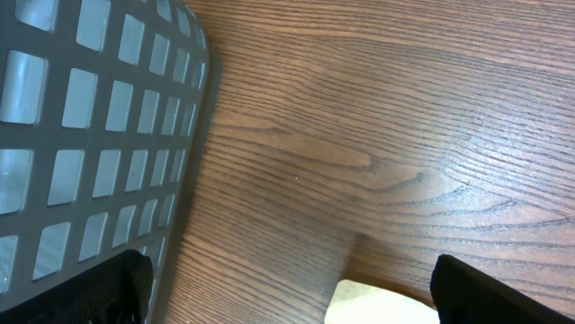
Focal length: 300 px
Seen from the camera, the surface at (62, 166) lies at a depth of 13.1 cm.
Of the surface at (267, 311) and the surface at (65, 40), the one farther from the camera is the surface at (267, 311).
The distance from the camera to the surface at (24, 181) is 11.7 cm.
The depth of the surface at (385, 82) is 22.9 cm.
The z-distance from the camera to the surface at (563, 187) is 19.5 cm.
